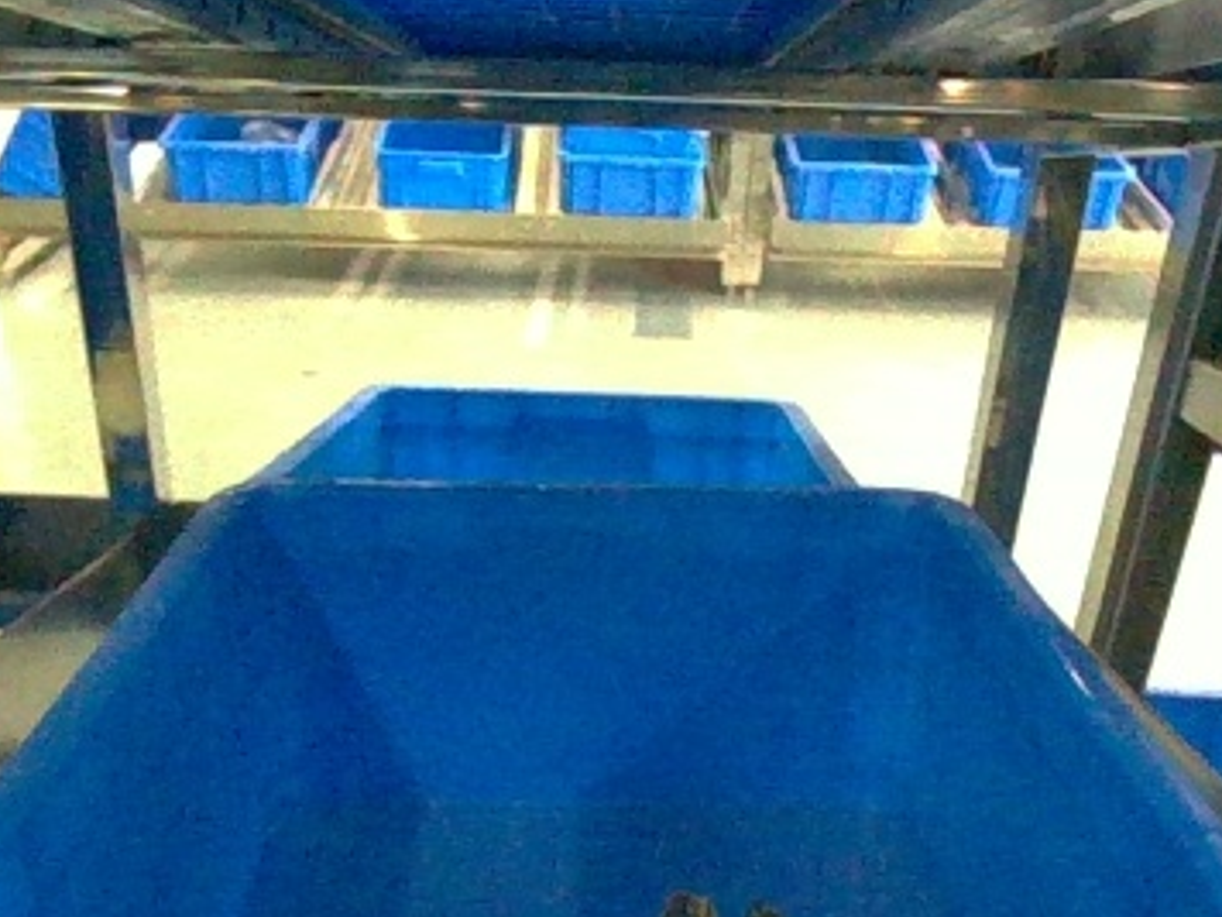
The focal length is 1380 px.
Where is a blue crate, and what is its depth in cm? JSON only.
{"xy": [403, 434], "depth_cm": 102.5}
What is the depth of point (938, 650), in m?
0.601
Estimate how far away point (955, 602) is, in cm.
57.6
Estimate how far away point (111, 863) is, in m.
0.418
